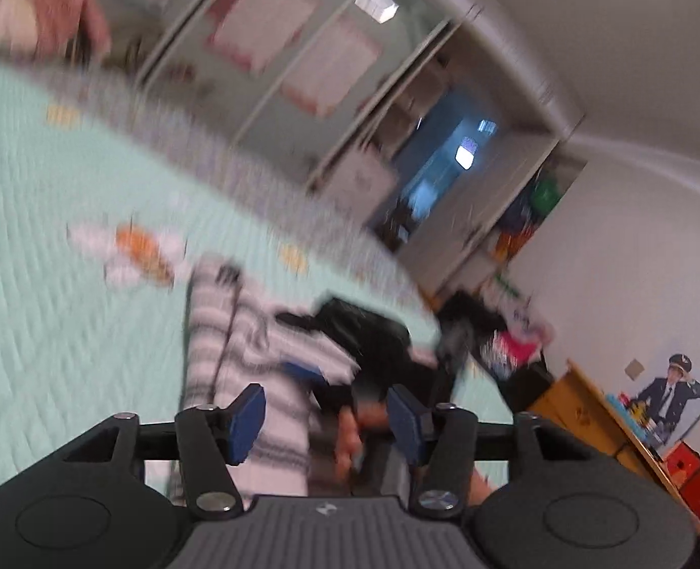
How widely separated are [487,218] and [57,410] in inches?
111.60

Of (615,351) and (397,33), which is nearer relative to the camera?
(615,351)

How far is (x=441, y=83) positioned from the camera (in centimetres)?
239.7

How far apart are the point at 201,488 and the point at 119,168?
2.122ft

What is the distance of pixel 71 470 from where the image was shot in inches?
2.21

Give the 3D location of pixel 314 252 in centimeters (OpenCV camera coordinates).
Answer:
(-8.5, -7.7, 90.0)

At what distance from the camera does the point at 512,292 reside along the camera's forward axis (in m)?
2.226

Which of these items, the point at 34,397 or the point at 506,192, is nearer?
the point at 34,397

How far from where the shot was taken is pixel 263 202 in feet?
3.164

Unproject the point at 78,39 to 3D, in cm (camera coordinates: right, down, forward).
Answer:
(-89.1, -84.9, 81.4)

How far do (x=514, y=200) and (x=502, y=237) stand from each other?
30.5cm

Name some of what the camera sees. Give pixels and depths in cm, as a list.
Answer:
- bed [29, 240]: 26.6 cm

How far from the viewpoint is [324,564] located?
0.045 meters

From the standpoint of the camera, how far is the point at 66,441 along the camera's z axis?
169 mm

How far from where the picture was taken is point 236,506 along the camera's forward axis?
0.191 ft

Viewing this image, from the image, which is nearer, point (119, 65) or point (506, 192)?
point (119, 65)

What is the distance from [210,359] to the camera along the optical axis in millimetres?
301

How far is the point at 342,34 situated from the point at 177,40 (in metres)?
1.006
